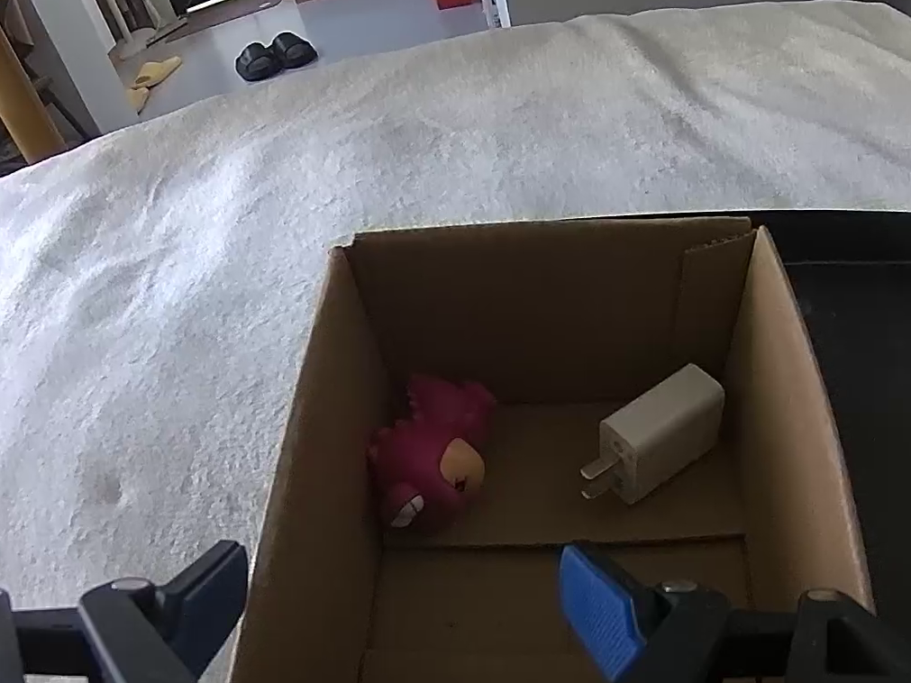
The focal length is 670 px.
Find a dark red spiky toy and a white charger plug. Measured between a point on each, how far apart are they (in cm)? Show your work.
Dark red spiky toy: at (433, 455), depth ≈ 23.6 cm
White charger plug: at (659, 432), depth ≈ 22.4 cm
Gap in the image plane ≈ 8.0 cm
Depth gap = 23.6 - 22.4 = 1.2 cm
Distance = √(gap in the image plane² + depth gap²) = √(8.0² + 1.2²) = 8.1 cm
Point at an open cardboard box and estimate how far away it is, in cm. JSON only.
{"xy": [803, 368], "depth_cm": 16.5}
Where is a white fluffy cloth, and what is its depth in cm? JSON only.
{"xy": [55, 296], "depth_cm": 48.8}
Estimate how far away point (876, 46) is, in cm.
43.6
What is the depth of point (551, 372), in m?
0.26
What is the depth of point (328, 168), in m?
0.51
